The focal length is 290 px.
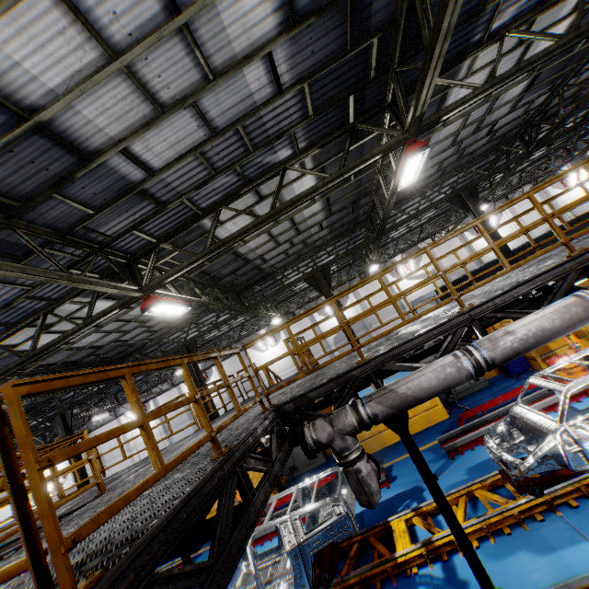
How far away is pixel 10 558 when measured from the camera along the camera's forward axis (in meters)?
4.14

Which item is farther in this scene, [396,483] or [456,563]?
[396,483]

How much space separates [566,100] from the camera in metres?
12.8

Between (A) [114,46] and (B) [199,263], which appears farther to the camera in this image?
(B) [199,263]

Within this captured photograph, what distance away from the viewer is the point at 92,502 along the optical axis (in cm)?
548

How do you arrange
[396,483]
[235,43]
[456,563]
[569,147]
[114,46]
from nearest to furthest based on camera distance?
[114,46] < [235,43] < [456,563] < [396,483] < [569,147]

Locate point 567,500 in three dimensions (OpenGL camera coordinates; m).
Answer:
(5.24, -3.95, -5.65)

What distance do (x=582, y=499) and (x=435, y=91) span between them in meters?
9.57

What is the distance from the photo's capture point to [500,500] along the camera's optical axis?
20.7ft

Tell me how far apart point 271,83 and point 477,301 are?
540 centimetres

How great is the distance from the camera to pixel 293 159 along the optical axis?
722cm

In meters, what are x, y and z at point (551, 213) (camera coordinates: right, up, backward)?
(4.47, 1.40, -5.12)

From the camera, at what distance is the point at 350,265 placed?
74.9 feet

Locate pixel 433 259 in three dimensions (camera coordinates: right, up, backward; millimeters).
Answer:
(2548, 652, -5418)

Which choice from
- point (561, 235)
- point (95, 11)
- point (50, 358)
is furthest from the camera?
point (50, 358)

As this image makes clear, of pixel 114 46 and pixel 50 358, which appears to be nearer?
pixel 114 46

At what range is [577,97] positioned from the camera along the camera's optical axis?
13016 mm

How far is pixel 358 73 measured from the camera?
231 inches

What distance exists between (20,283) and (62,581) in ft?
23.9

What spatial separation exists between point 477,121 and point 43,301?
14.5 metres

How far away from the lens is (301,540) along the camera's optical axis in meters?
6.27

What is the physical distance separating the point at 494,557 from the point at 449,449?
372 cm

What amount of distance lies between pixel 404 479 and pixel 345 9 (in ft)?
37.6
